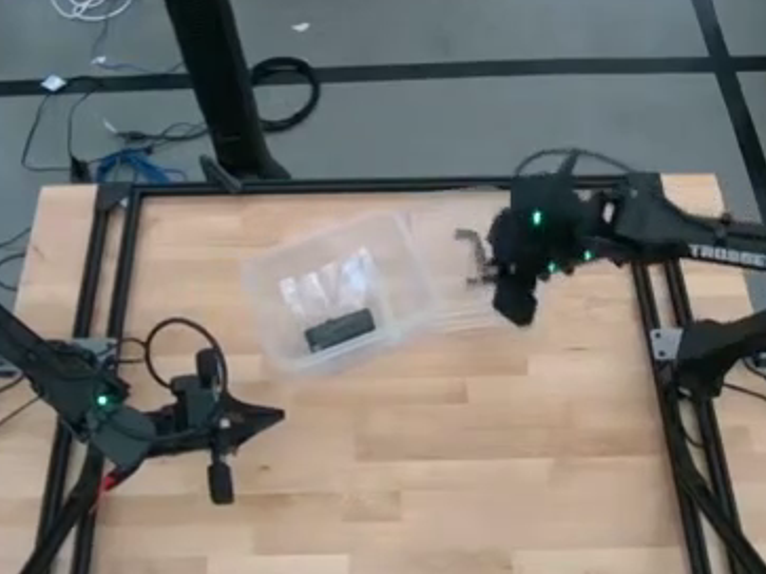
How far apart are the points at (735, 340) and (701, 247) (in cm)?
20.0
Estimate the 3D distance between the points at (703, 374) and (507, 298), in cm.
30.1
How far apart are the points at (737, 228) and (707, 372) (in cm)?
27.8
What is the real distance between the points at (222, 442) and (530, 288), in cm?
44.6
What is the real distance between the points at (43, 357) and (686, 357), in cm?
81.4
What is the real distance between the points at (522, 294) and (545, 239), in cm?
7.7
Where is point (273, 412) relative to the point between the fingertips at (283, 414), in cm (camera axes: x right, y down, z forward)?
-1.2, -0.4, -0.8
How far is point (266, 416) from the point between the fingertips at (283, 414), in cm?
2.2
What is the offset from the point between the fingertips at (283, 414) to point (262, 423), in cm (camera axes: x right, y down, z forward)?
-2.4, 0.7, -1.9
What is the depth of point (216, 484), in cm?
77.2
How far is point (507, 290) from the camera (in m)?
0.871
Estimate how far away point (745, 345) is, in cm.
84.7
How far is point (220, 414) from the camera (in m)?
0.837
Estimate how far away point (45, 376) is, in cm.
76.7
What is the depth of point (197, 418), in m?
0.755
